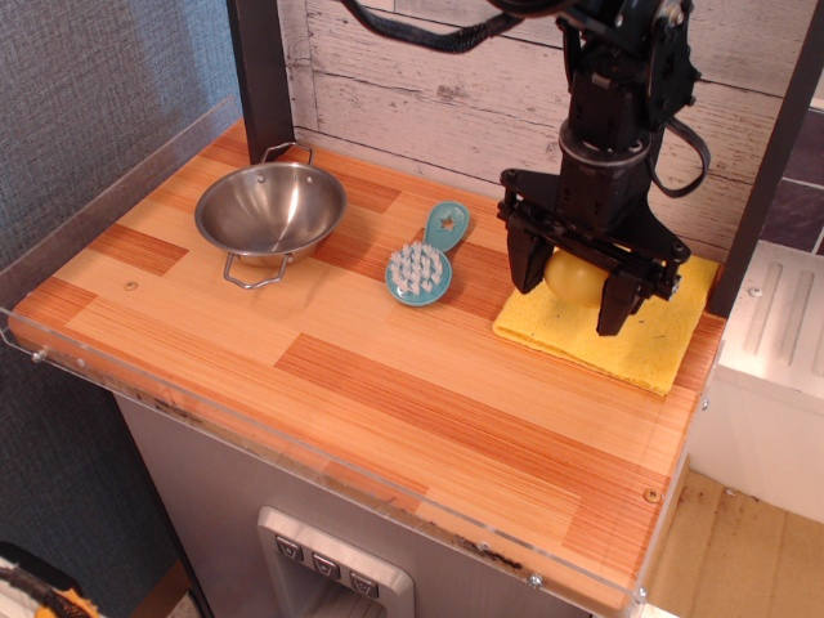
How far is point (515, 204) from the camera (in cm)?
41.4
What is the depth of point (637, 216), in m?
0.380
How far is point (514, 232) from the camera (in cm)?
40.8
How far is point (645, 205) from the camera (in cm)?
38.5
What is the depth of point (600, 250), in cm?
39.1
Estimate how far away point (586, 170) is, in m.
0.342
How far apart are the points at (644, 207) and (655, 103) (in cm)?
7.7
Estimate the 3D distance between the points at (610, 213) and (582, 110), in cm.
5.3
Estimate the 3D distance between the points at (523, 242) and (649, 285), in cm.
6.8
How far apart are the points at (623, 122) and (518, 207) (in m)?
0.098
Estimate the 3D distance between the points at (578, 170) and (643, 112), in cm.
4.0
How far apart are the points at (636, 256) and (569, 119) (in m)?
0.078
